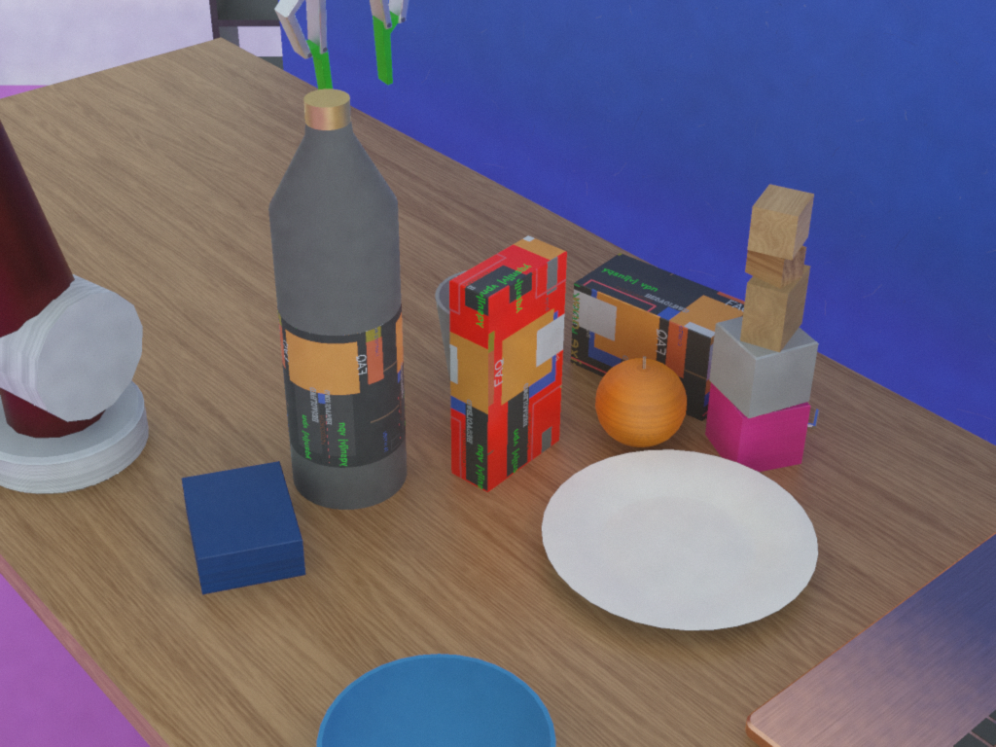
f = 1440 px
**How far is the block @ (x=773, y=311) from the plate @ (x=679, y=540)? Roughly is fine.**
7 in

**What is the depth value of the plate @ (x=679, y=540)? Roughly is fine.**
41 in

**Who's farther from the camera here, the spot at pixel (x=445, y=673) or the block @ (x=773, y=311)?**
the block @ (x=773, y=311)

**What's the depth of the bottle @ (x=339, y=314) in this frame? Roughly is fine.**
39 in

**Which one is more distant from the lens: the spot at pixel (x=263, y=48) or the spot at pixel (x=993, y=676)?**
the spot at pixel (x=263, y=48)

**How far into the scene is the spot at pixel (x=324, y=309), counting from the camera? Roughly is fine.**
39 in

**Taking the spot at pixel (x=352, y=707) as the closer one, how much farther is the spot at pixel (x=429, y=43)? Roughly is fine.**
32 in

